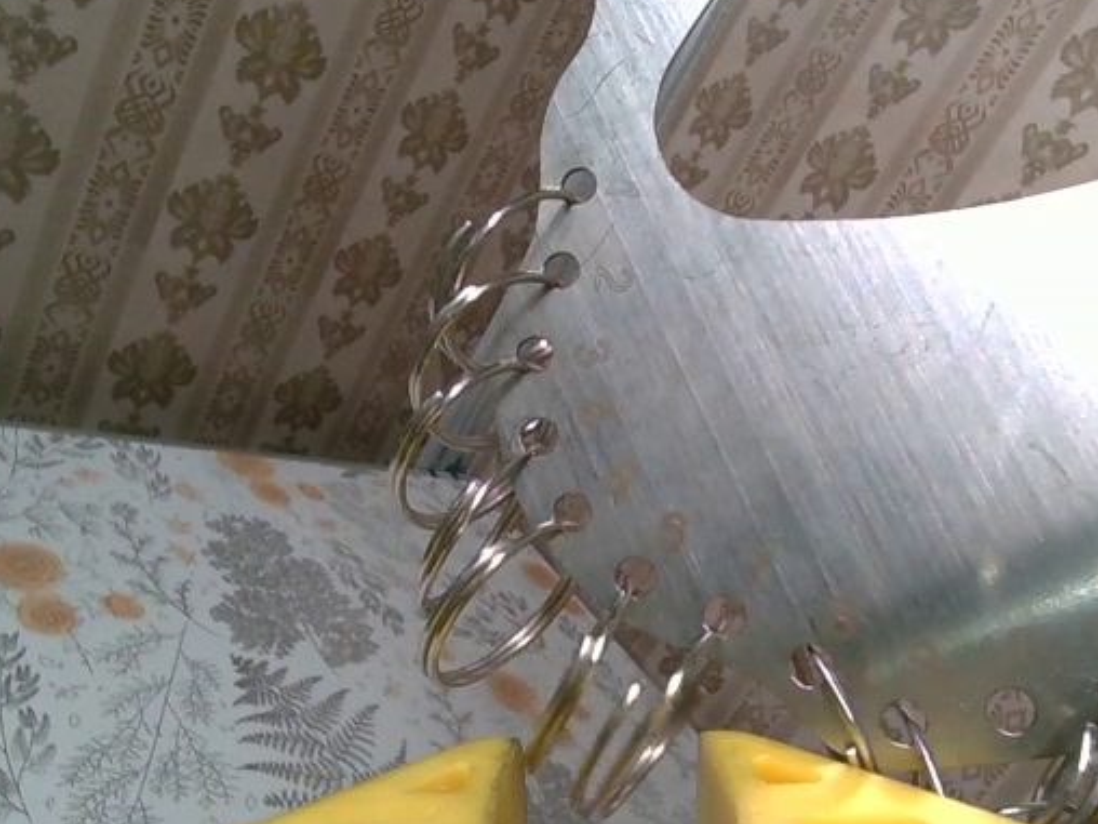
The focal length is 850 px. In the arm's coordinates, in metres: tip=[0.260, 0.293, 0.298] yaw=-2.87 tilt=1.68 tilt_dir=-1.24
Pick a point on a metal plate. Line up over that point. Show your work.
Metal plate: pixel (973, 453)
Spot straight below the gripper: (613, 773)
Gap right in the image ~ 0.012 m
Gap up in the image ~ -0.001 m
Image right, in the arm's axes = (cos(yaw), sin(yaw)) = (cos(-2.87), sin(-2.87)) = (-0.963, -0.268)
Image up, in the arm's axes = (-sin(yaw), cos(yaw)) = (0.268, -0.963)
Move = gap right * image right + gap up * image up = 0.012 * (-0.963, -0.268) + (-0.001) * (0.268, -0.963) = (-0.012, -0.002) m
Target = tip + move = (0.260, 0.293) + (-0.012, -0.002) = (0.248, 0.291) m
Length of the move = sqrt((-0.012)**2 + (-0.002)**2) = 0.012 m
Lined up before the move (within 0.02 m)? 0.012 < 0.02, so yes
